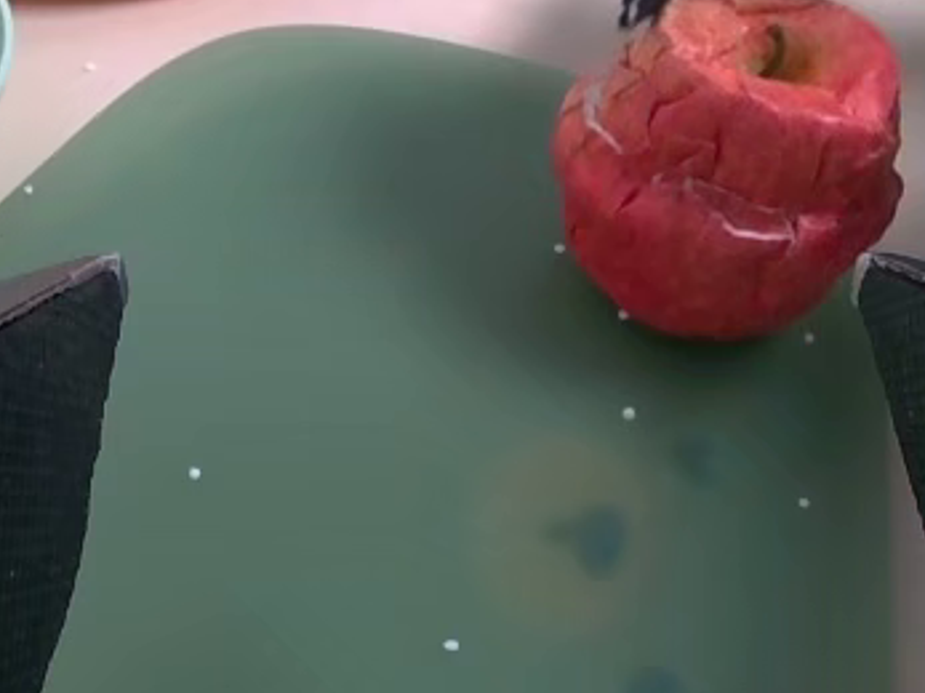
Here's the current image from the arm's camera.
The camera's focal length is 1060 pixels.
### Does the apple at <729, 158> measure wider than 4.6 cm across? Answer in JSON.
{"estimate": true}

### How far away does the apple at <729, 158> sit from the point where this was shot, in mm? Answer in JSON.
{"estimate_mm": 206}

